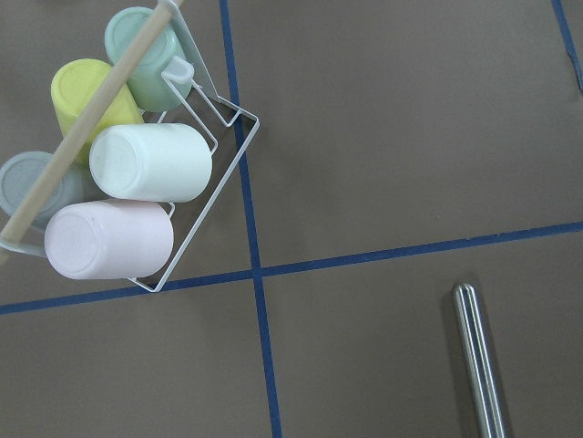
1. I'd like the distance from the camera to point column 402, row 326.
0.452 m
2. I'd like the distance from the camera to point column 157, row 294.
0.468 m
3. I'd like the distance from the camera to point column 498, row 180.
0.474 m
